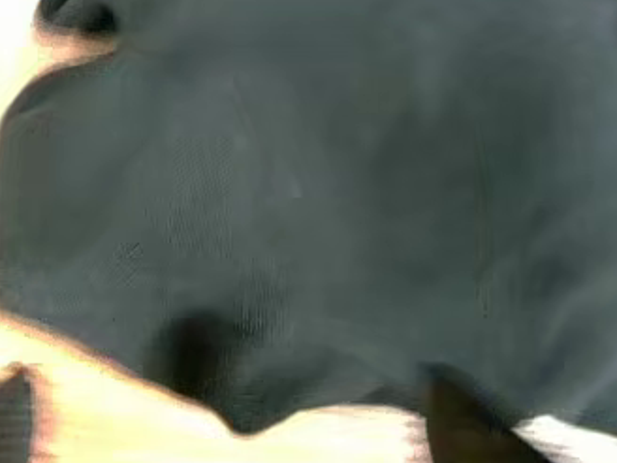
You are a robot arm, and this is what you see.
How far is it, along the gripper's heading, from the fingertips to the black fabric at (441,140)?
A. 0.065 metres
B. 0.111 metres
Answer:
B. 0.111 metres
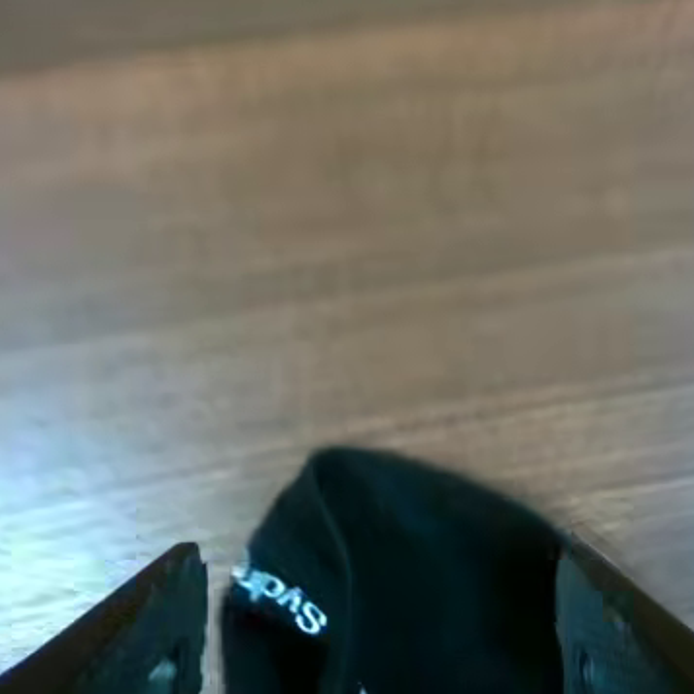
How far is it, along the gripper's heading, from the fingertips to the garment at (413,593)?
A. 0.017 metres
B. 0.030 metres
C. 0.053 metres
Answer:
C. 0.053 metres
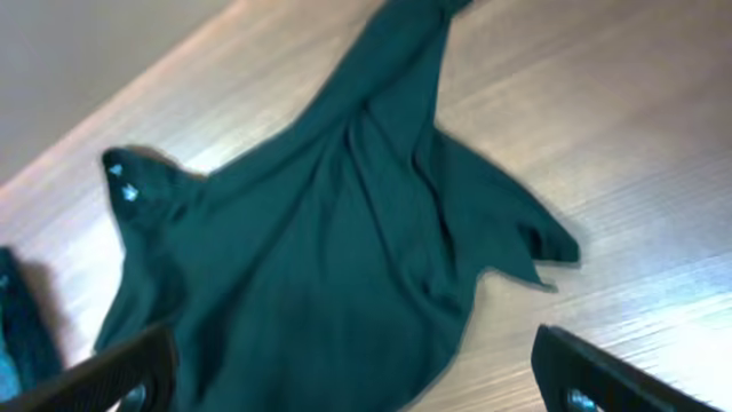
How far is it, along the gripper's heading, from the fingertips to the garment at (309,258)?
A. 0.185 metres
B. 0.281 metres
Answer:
B. 0.281 metres
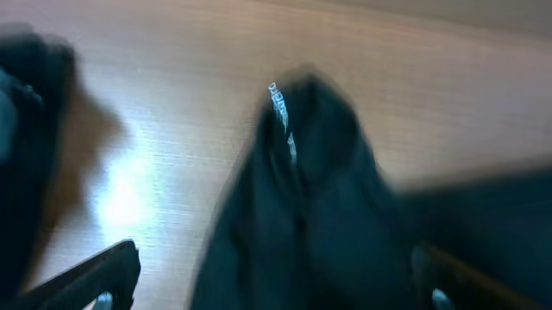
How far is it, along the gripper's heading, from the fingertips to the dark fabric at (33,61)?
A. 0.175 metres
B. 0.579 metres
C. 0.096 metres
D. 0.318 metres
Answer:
A. 0.175 metres
